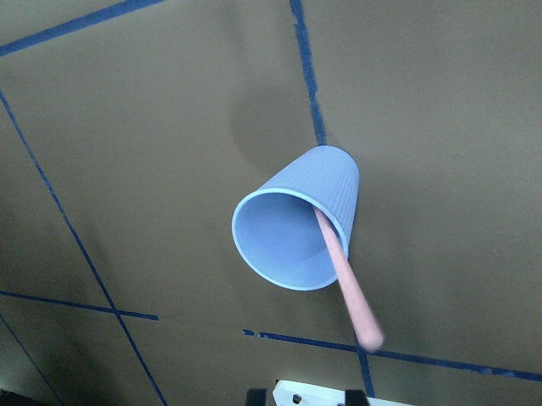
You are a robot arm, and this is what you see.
Is the gap between the camera and pixel <141, 16> smaller than 50 cm? Yes or no?

Yes

Is pixel <223, 85> nearer to the camera than pixel <172, 174>, or the other way round?

Pixel <223, 85>

Give me the depth of pixel <152, 269>. Give it in cm.

53 cm

How far from the camera would you say pixel <428, 194> is (cm)?

32 cm

Nearer to camera: pixel <166, 223>, or pixel <193, 75>?

Pixel <193, 75>

